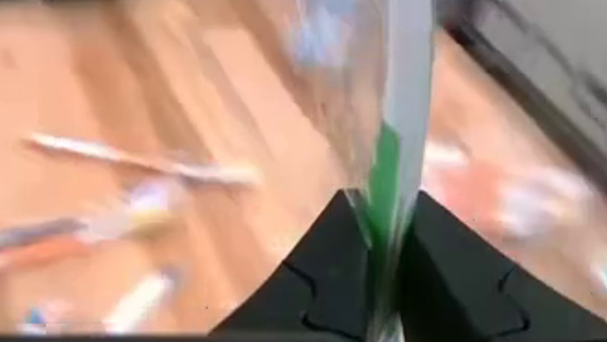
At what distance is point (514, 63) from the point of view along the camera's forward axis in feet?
2.078

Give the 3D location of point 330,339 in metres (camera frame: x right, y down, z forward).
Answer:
(0.002, 0.010, 0.038)

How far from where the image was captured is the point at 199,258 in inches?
17.28

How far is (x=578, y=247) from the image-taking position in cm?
50.3

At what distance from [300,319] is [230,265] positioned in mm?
382

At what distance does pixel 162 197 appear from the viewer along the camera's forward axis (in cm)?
46.2

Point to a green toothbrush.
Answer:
(385, 173)

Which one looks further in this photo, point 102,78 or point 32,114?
point 102,78

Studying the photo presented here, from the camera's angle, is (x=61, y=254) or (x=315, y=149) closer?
(x=61, y=254)

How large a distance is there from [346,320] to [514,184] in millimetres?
488

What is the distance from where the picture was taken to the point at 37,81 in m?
0.523

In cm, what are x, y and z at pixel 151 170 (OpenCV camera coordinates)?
(-12.0, -0.2, 48.0)

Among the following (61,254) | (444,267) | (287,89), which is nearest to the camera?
(444,267)

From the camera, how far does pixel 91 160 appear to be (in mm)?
476

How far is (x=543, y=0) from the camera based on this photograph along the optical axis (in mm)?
2514

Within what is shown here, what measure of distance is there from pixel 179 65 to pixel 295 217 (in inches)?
7.82

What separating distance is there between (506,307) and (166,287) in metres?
0.375

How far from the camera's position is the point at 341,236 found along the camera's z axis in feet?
0.282
